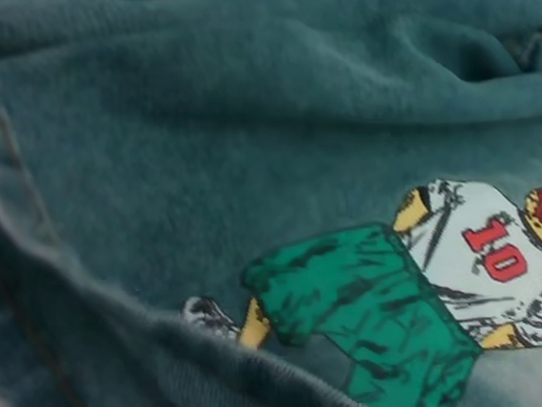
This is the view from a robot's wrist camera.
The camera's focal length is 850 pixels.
(1) Depth of the surface at (415, 17) from the viewer? Round it.
Solution: 28cm
(2) depth of the surface at (319, 155)
Round it.
Solution: 25cm
(3) So how far away from us is the surface at (147, 213) in this picture? Round it.
Solution: 21cm
(4) Give me the depth of the surface at (305, 216). Round it.
Solution: 24cm
(5) What's the z-distance of the surface at (471, 381) from the camera? Round it.
Solution: 23cm
